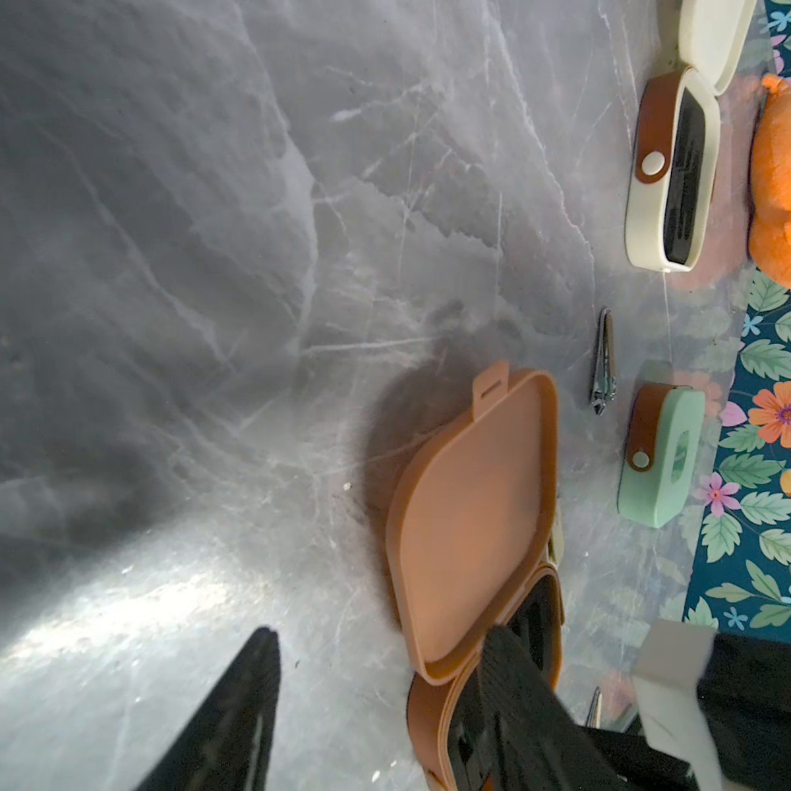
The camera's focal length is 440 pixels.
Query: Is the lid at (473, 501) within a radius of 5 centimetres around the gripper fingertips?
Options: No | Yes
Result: No
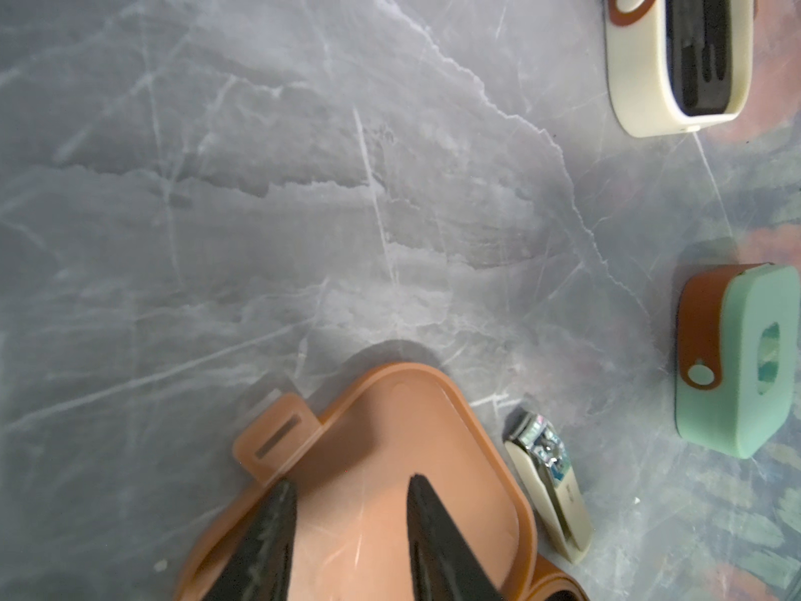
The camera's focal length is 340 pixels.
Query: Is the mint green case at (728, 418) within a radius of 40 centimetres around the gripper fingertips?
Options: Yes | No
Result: Yes
